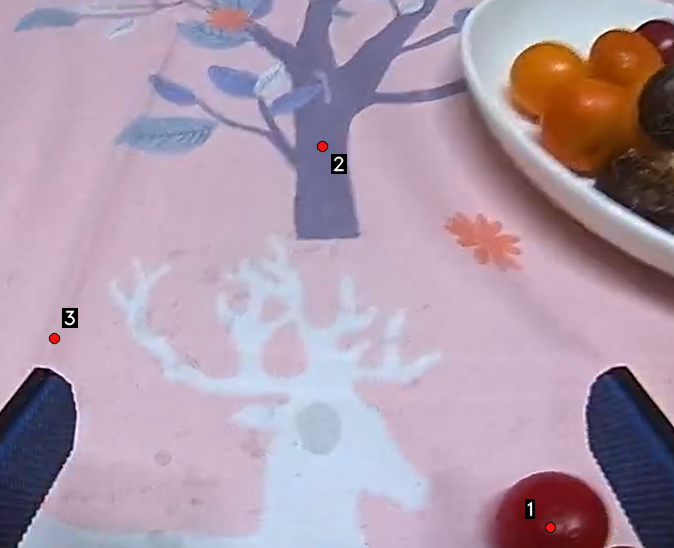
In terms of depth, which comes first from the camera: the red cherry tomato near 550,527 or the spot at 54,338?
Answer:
The red cherry tomato near 550,527
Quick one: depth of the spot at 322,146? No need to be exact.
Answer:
27 centimetres
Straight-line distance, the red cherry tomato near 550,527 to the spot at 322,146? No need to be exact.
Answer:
18 centimetres
